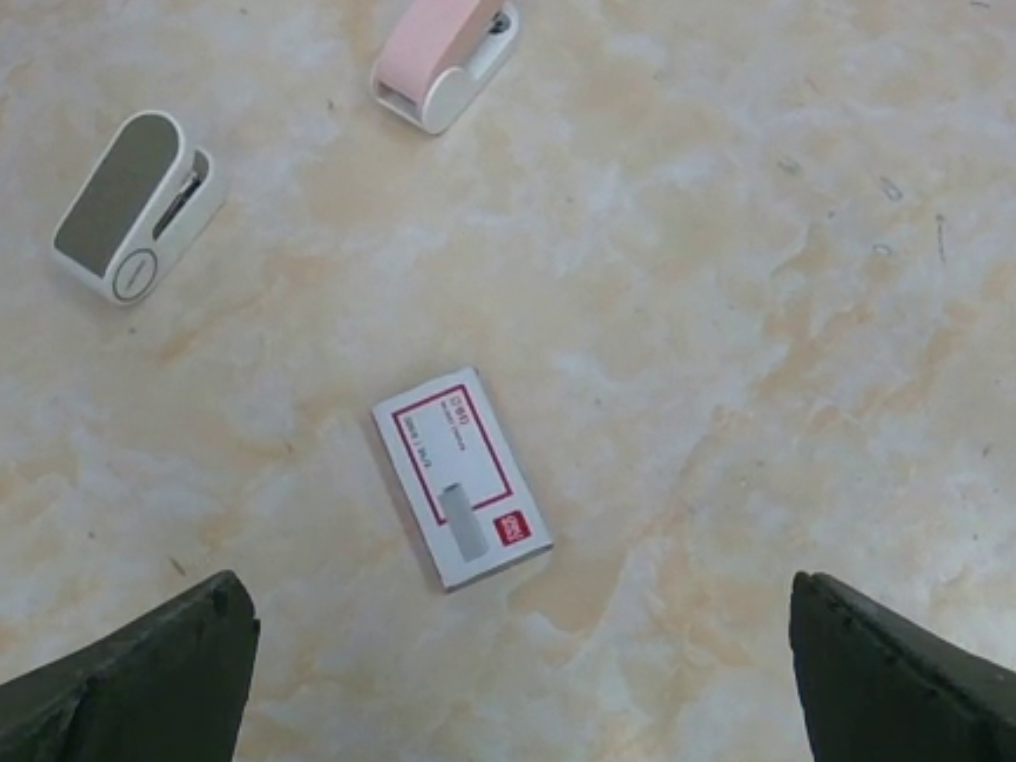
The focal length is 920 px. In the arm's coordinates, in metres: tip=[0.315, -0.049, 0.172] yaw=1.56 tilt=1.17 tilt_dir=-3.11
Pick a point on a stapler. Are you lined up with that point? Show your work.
Stapler: at (454, 36)
Spot straight below the gripper: (577, 682)
Gap right in the picture ~ -0.037 m
Gap up in the picture ~ 0.220 m
Picture right, in the arm's axes = (cos(yaw), sin(yaw)) = (cos(1.56), sin(1.56)) = (0.011, 1.000)
Picture up, in the arm's axes = (-sin(yaw), cos(yaw)) = (-1.000, 0.011)
Move = gap right * picture right + gap up * picture up = -0.037 * (0.011, 1.000) + 0.220 * (-1.000, 0.011) = (-0.220, -0.035) m
New position = tip + move = (0.315, -0.049) + (-0.220, -0.035) = (0.095, -0.084) m
Distance to move = sqrt((-0.220)**2 + (-0.035)**2) = 0.223 m
Lined up (within 0.02 m)? 0.223 >= 0.02, so no
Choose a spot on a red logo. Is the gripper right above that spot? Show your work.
Red logo: at (512, 526)
Spot straight below the gripper: (577, 682)
Gap right in the picture ~ -0.020 m
Gap up in the picture ~ 0.048 m
Picture right, in the arm's axes = (cos(yaw), sin(yaw)) = (cos(1.56), sin(1.56)) = (0.011, 1.000)
Picture up, in the arm's axes = (-sin(yaw), cos(yaw)) = (-1.000, 0.011)
Move = gap right * picture right + gap up * picture up = -0.020 * (0.011, 1.000) + 0.048 * (-1.000, 0.011) = (-0.048, -0.019) m
New position = tip + move = (0.315, -0.049) + (-0.048, -0.019) = (0.267, -0.068) m
Distance to move = sqrt((-0.048)**2 + (-0.019)**2) = 0.052 m
Lined up (within 0.02 m)? 0.052 >= 0.02, so no
